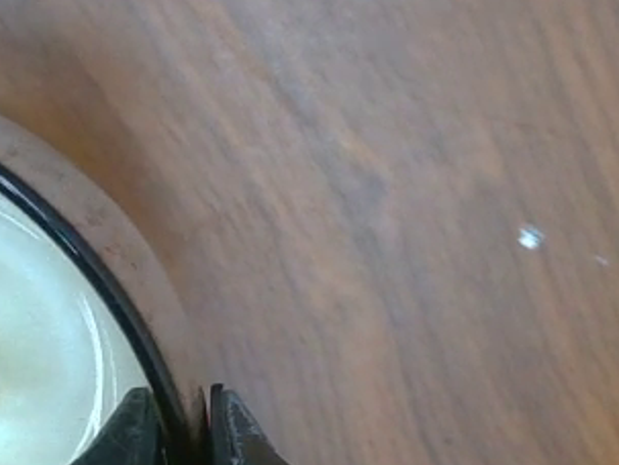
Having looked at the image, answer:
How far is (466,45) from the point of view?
0.660ft

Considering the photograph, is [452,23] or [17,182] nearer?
[17,182]

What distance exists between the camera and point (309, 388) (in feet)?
0.70

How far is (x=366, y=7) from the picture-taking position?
194 millimetres

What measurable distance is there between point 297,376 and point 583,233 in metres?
0.08

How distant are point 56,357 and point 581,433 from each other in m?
0.15

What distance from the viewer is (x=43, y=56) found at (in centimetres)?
18.2

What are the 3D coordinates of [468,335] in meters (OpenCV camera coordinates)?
(0.042, 0.028, 0.219)

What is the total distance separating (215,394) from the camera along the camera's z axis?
0.13 m

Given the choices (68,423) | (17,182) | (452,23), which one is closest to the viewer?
(17,182)

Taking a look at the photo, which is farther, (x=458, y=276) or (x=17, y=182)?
(x=458, y=276)

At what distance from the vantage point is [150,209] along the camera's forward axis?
195 mm

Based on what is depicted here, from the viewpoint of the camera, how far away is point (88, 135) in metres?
0.19

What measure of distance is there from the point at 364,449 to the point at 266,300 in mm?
52

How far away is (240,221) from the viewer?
0.20 meters

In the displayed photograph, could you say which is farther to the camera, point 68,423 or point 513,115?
point 513,115

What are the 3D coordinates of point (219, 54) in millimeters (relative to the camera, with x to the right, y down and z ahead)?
(-21, -41, 190)

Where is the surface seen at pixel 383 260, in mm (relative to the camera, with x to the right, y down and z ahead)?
(18, 7, 210)

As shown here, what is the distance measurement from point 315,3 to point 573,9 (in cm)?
6.1

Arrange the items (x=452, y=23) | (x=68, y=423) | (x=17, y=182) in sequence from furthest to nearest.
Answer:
(x=452, y=23)
(x=68, y=423)
(x=17, y=182)

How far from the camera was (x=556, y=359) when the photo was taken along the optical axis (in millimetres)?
226

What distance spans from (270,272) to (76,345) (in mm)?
54

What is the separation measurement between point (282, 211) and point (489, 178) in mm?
52
